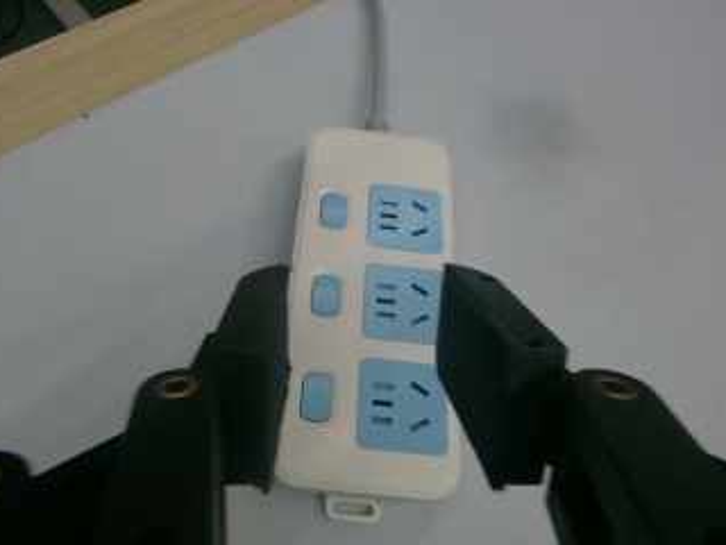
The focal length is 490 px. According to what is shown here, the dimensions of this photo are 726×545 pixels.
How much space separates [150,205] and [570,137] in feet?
0.798

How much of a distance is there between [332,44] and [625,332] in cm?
23.5

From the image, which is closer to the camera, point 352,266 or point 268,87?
point 352,266

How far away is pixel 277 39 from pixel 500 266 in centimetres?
19.5

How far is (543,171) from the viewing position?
0.289m

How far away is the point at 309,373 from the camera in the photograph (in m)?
0.188

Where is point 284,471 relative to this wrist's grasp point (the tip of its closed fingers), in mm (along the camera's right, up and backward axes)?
(-27, -63, -59)

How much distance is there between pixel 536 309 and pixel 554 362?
0.183 meters

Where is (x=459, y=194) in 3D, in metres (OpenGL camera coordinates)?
(0.052, 0.043, -0.273)

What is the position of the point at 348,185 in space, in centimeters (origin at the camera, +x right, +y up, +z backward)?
(-0.7, 4.1, -22.9)

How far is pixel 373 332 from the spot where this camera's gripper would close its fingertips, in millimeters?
87

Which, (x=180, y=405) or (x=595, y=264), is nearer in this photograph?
(x=180, y=405)

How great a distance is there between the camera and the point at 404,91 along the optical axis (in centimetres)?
30.1

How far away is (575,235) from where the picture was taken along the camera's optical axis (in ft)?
0.897

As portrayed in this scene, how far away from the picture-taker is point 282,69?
29.5cm

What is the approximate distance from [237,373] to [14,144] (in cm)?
28.8

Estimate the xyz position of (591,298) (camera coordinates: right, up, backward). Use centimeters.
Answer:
(11.4, -1.3, -25.8)

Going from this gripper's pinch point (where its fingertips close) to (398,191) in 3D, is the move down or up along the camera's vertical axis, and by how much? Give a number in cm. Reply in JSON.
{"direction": "up", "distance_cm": 4.5}

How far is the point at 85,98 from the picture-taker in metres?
0.293

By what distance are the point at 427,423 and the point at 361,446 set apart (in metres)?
0.026

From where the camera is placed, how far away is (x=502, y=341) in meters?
0.078

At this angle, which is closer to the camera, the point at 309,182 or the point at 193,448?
the point at 193,448

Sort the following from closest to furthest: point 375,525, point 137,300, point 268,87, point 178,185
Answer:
point 375,525 → point 137,300 → point 178,185 → point 268,87

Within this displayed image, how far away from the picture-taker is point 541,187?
0.284m

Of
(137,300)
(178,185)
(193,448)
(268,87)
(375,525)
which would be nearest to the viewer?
(193,448)

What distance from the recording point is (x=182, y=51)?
1.052 ft

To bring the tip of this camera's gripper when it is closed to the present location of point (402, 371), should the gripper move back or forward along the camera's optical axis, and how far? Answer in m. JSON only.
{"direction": "forward", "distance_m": 0.080}
